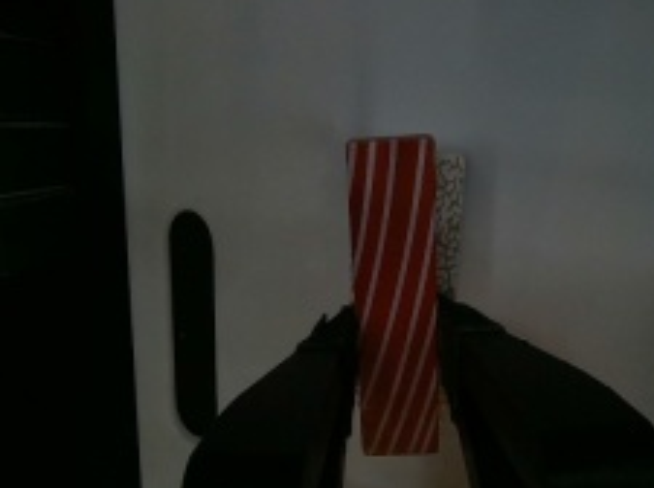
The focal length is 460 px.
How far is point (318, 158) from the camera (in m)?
0.187
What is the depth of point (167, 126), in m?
0.205
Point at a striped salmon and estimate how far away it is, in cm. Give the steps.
Location: (396, 291)
Edges: (353, 296), (437, 294)
Apparent size = √((437 − 353)² + (296 − 294)²) = 84 px
True size ≈ 2.4 cm
Distance = focal length × true size ÷ apparent size = 460 × 2.4 ÷ 84 = 13.1 cm
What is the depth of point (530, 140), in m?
0.163
